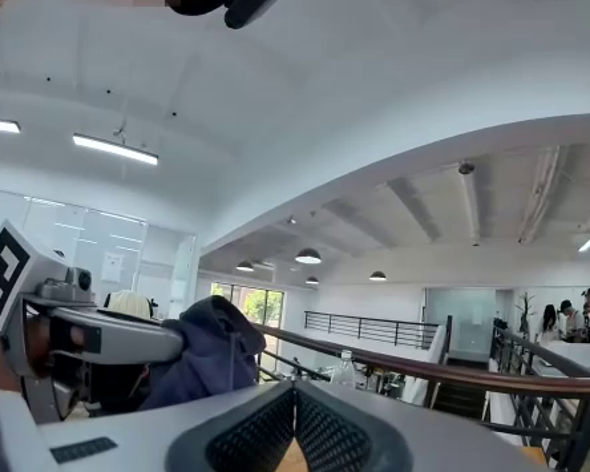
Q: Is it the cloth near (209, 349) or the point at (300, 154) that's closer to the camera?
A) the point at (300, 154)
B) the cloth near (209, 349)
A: B)
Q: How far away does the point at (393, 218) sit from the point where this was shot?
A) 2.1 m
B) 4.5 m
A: B)
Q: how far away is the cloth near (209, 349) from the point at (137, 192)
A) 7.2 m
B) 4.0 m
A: B)
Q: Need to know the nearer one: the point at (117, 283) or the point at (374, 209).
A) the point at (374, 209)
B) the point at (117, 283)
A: B)
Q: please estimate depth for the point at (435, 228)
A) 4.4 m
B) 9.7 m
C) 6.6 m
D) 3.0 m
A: A)
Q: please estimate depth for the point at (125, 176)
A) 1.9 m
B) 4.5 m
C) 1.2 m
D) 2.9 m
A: D)
